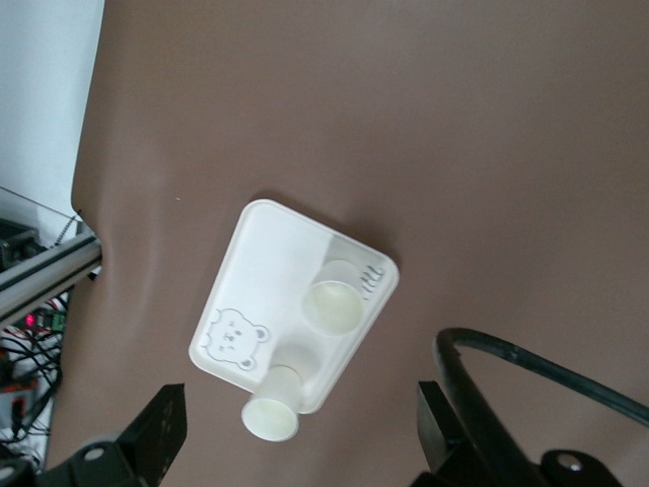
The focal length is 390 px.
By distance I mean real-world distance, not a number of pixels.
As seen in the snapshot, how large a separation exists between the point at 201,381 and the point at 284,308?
213mm

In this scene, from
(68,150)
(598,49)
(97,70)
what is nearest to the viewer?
(598,49)

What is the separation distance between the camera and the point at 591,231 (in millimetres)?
465

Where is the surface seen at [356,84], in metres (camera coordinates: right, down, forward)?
(0.033, -0.179, 0.437)

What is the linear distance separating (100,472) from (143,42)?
0.483 metres

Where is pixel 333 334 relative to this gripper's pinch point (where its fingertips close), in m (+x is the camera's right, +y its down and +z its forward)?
(0.019, 0.049, 0.314)

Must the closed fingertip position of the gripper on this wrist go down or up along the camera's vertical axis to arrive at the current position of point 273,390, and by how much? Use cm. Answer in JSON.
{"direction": "down", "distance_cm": 13.3}

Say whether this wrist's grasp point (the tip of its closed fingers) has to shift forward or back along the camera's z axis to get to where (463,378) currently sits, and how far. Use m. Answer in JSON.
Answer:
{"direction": "back", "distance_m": 0.046}

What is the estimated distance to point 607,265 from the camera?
1.568ft

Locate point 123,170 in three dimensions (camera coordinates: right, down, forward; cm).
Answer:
(-26.9, -9.8, 51.5)

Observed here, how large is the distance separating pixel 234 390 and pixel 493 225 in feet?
1.532

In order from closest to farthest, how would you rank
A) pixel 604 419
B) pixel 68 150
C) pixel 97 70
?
1. pixel 97 70
2. pixel 68 150
3. pixel 604 419

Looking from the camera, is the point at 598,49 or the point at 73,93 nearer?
the point at 598,49

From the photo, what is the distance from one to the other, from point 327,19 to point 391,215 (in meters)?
0.232

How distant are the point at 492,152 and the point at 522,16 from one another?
13.6 cm

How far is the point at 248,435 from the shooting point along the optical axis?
0.675 m

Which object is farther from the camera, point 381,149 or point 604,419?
point 604,419

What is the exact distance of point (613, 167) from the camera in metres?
0.435

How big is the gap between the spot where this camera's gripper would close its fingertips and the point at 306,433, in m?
0.554

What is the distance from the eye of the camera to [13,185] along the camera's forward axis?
0.555 meters

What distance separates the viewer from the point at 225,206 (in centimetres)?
51.6

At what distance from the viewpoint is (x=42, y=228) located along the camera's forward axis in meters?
0.577

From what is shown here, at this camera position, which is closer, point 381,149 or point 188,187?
point 381,149

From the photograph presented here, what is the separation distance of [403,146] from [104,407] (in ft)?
2.227

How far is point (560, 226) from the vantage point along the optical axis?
0.468 meters

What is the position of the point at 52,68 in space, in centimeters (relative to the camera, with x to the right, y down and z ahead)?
(-34.2, -22.0, 48.4)

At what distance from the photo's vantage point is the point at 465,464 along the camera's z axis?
98 millimetres
